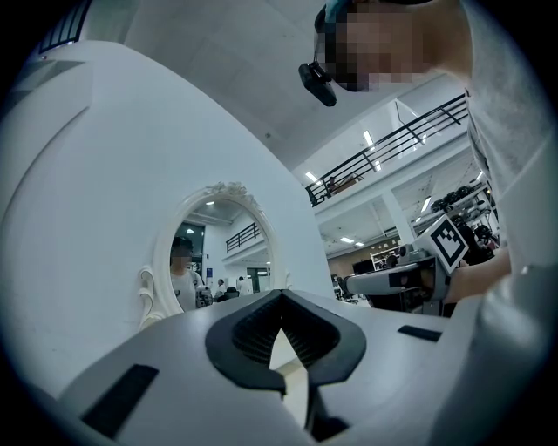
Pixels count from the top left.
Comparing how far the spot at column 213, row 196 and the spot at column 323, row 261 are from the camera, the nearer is the spot at column 213, row 196.
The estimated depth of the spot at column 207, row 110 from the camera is seven hundred forty millimetres.
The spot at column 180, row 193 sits four hundred thirty-five millimetres from the camera.
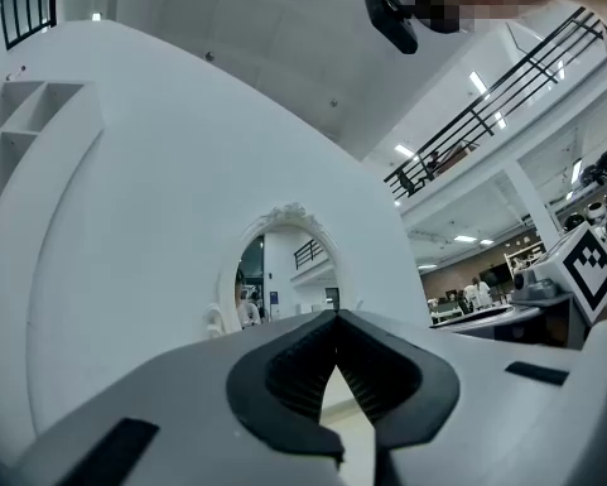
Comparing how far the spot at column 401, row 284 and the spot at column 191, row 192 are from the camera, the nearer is the spot at column 191, row 192.
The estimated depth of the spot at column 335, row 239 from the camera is nine hundred thirty-five millimetres.
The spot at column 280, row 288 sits seven hundred seventy-four millimetres from the camera.
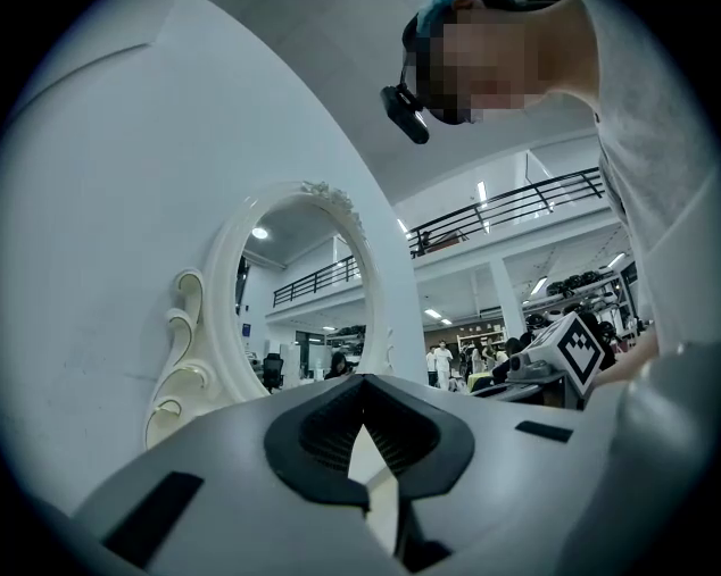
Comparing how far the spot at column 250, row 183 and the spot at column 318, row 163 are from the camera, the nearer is the spot at column 250, row 183.
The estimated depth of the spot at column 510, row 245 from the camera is two thousand two hundred seventy-five millimetres.
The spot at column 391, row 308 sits seven hundred twenty-three millimetres from the camera.
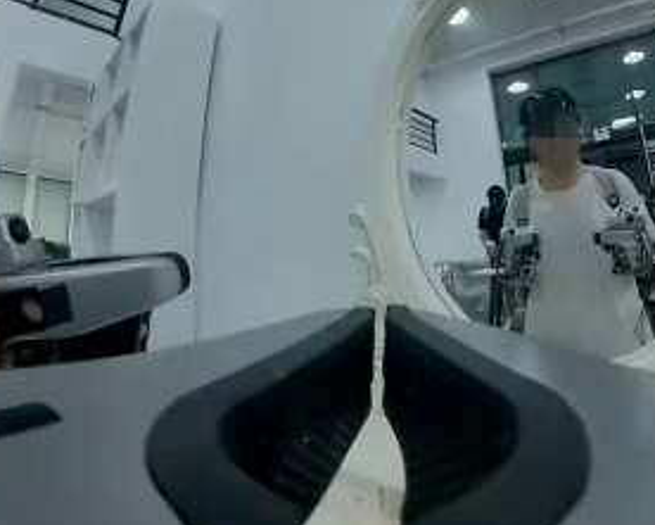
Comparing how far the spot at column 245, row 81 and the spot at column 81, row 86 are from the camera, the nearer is the spot at column 245, row 81.
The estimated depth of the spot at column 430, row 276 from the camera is five hundred twenty-eight millimetres.
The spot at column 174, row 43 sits nine hundred eighty millimetres from the camera.
